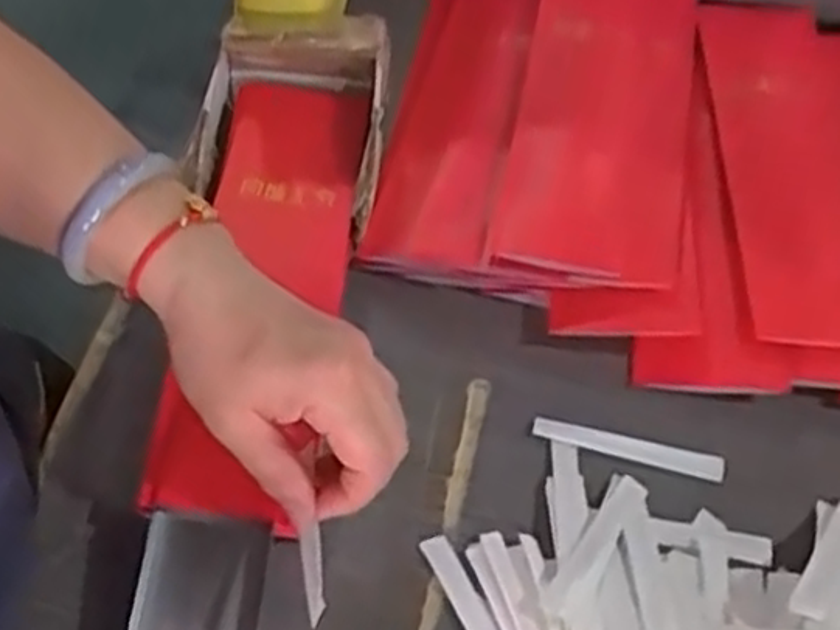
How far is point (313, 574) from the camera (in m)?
0.389
